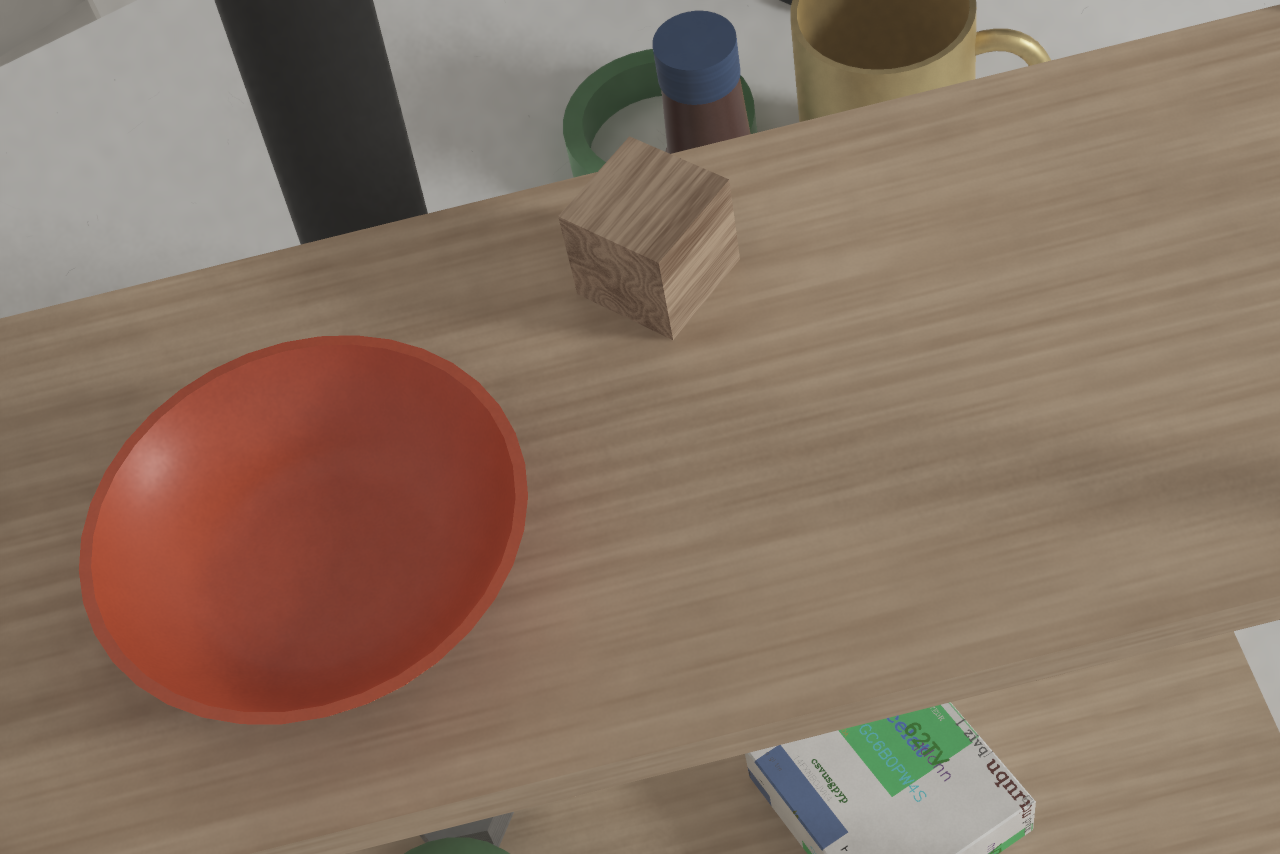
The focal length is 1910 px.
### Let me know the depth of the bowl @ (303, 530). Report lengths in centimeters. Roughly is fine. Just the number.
48

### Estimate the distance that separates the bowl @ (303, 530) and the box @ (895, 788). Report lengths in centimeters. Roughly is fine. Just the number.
31

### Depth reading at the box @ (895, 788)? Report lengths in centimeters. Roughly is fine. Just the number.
71

